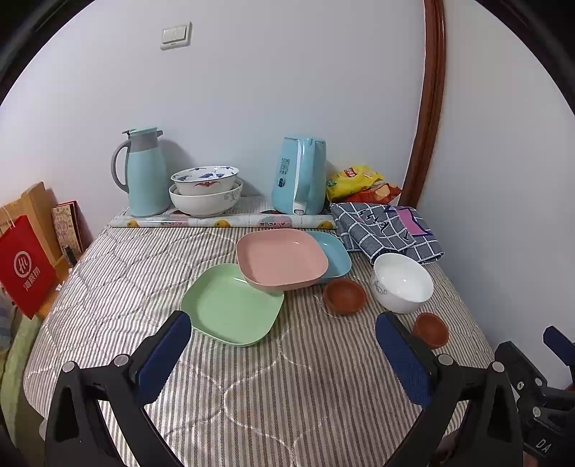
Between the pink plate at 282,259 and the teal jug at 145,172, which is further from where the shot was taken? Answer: The teal jug sits farther back.
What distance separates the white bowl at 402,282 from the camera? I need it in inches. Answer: It's 14.9 inches away.
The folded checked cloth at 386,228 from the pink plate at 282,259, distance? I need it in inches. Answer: The distance is about 11.3 inches.
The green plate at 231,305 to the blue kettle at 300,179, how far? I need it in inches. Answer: Straight line: 11.5 inches.
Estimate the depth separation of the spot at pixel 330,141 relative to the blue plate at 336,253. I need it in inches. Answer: Close to 6.4 inches.
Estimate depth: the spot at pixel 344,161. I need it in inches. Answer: The depth is 25.7 inches.
